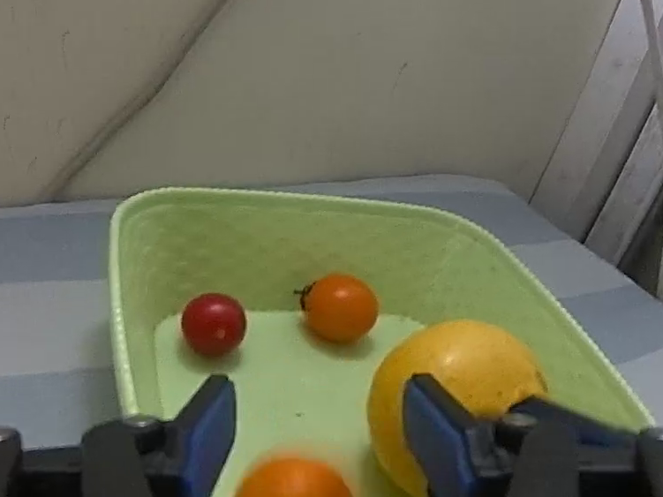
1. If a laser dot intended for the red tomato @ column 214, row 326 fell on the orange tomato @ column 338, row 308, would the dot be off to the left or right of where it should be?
right
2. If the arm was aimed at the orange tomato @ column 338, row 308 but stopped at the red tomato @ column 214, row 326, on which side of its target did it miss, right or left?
left
